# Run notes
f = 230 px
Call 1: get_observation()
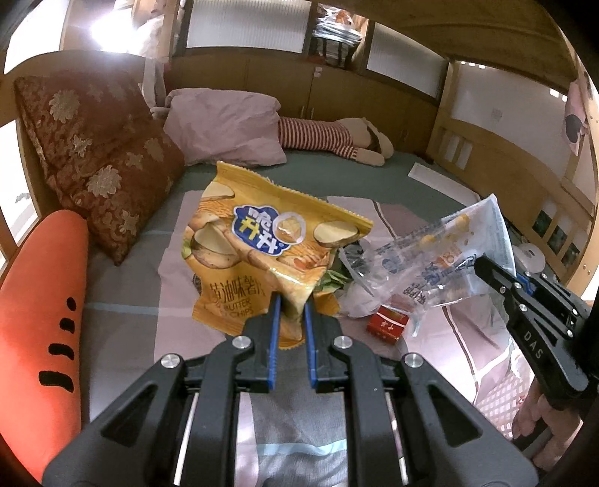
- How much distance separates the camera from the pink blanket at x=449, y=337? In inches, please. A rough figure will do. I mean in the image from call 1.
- Approx. 13 in
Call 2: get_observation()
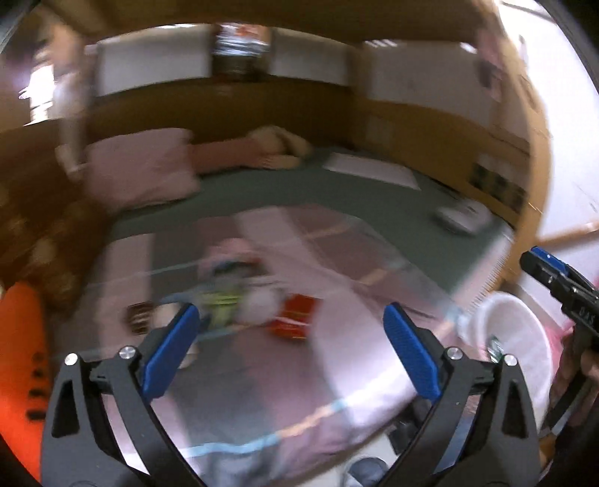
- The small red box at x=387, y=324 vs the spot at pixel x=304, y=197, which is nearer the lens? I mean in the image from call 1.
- The spot at pixel x=304, y=197
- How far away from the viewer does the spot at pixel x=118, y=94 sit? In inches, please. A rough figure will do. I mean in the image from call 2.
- Approx. 33 in
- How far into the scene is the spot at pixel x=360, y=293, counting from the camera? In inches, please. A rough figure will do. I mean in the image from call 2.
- Approx. 18 in
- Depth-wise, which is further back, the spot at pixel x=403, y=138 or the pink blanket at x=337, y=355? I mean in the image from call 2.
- The spot at pixel x=403, y=138
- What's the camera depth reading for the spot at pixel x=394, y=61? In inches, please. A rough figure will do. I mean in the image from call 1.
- Approx. 43 in
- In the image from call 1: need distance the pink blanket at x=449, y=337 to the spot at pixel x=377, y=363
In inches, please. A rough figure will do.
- Approx. 16 in
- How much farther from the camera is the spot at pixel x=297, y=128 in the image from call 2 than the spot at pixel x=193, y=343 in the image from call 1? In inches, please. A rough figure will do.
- 48 in
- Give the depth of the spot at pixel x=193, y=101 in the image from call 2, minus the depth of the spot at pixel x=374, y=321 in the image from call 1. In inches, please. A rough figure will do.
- 30 in
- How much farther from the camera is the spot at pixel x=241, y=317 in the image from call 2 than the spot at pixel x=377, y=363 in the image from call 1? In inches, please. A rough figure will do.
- 12 in
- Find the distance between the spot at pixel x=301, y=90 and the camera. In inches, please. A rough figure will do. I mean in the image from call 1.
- Approx. 45 in
